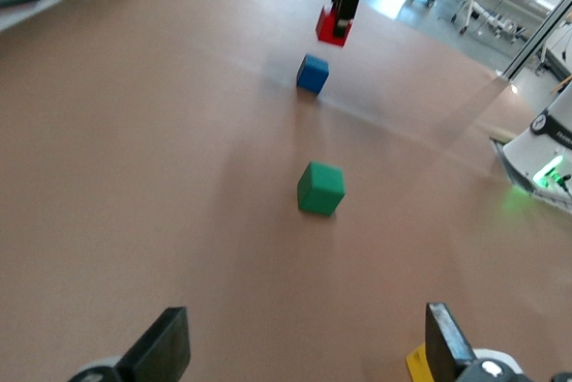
gripper to the yellow block near <417, 362> move?? left right up down fwd back
=> 10.1 cm right, then 18.3 cm down, then 25.8 cm forward
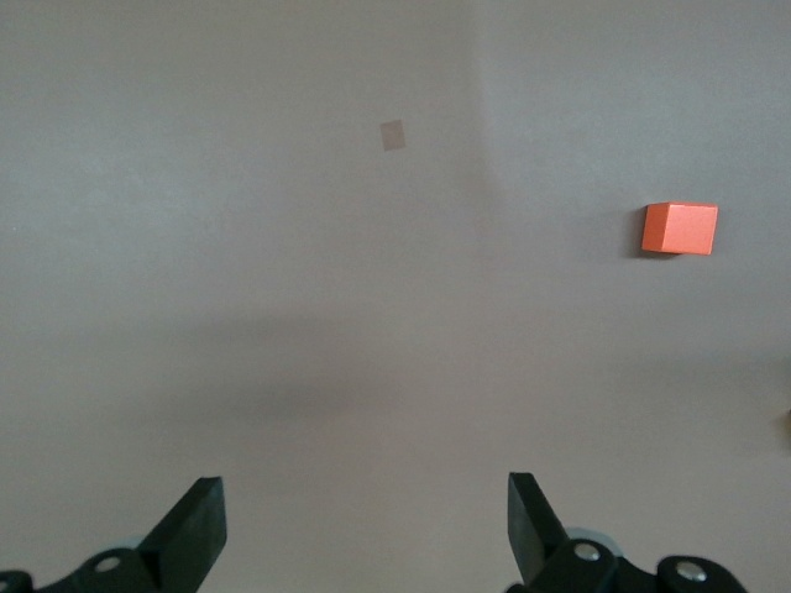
gripper to the orange block move?? left right up down fwd back
=> 28.8 cm right, then 10.8 cm up, then 31.8 cm forward
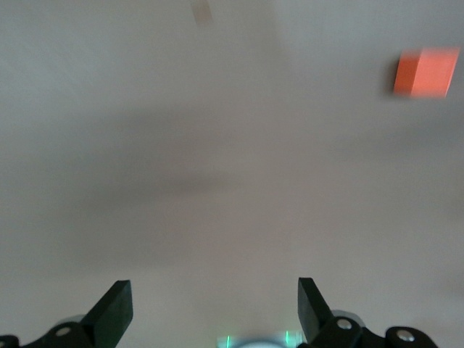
gripper to the orange block move?? left right up down fwd back
=> 25.8 cm right, then 17.8 cm up, then 21.6 cm forward
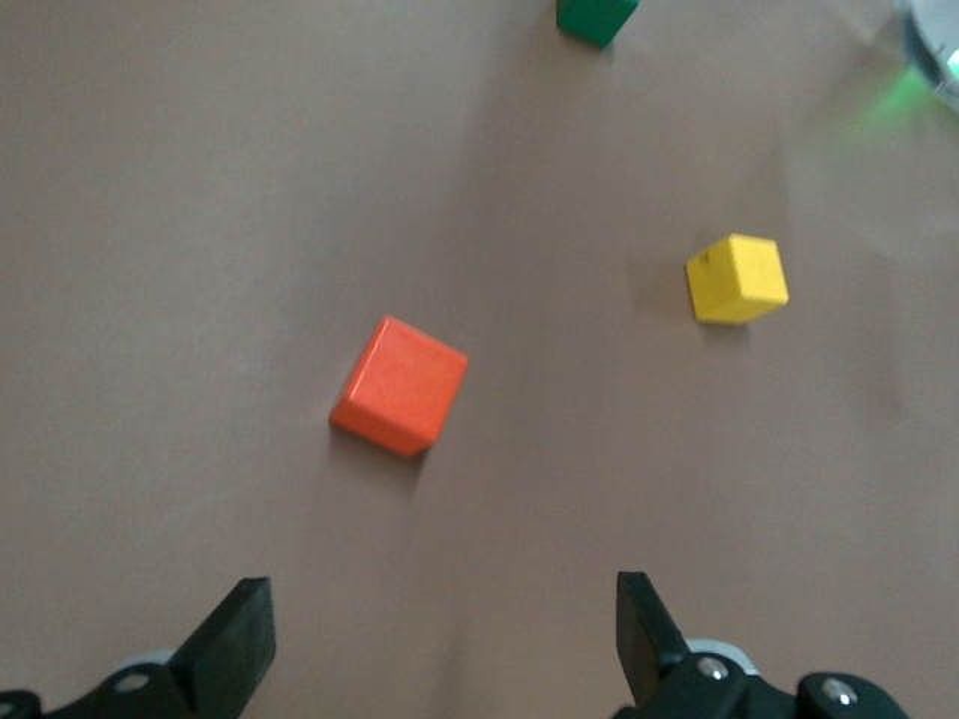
gripper to the yellow block near <737, 280> move?? left right up down fwd back
=> 19.3 cm right, then 10.1 cm up, then 26.4 cm forward
